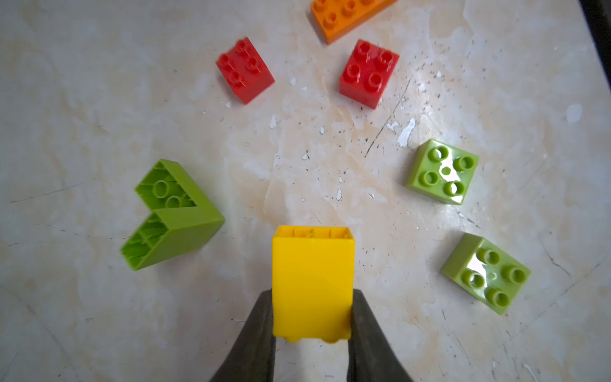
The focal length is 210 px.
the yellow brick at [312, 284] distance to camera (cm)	8.1
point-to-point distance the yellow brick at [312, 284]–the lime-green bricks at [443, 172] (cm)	11.1
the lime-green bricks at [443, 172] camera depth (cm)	13.8
